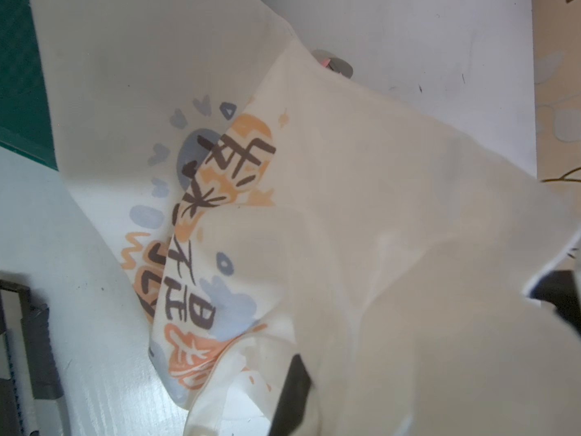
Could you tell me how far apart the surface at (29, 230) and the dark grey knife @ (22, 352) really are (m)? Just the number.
0.073
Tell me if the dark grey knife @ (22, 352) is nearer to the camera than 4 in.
no
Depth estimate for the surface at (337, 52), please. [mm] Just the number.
287
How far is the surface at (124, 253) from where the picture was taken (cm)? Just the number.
19.2
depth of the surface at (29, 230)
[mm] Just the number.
197
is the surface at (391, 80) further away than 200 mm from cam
yes
